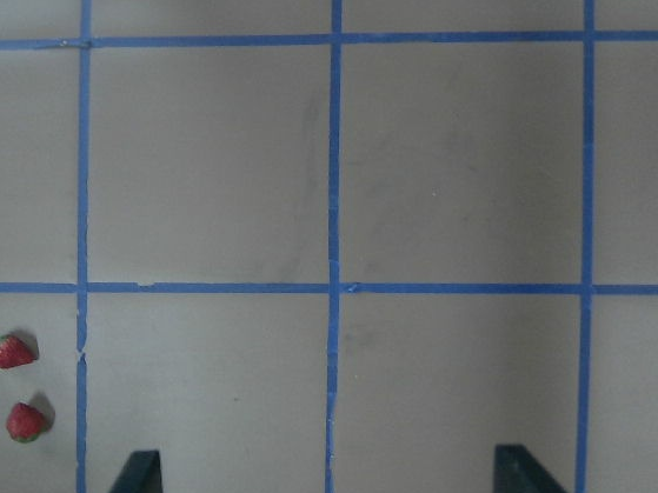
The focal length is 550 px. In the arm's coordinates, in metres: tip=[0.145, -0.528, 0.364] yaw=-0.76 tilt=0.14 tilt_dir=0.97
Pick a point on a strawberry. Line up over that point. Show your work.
Strawberry: pixel (7, 351)
Spot straight below the gripper: (309, 337)
Error right in the picture ≈ -0.282 m
Error up in the picture ≈ -0.007 m
Picture right, in the arm's axes = (cos(yaw), sin(yaw)) = (cos(-0.76), sin(-0.76)) = (0.725, -0.689)
Picture up, in the arm's axes = (-sin(yaw), cos(yaw)) = (0.689, 0.725)
Move = error right × picture right + error up × picture up = -0.282 × (0.725, -0.689) + (-0.007) × (0.689, 0.725) = (-0.209, 0.189) m
New position = tip + move = (0.145, -0.528) + (-0.209, 0.189) = (-0.064, -0.339) m
Distance to move = √((-0.209)² + 0.189²) = 0.282 m
Lined up to begin with (within 0.02 m)? 0.282 ≥ 0.02, so no
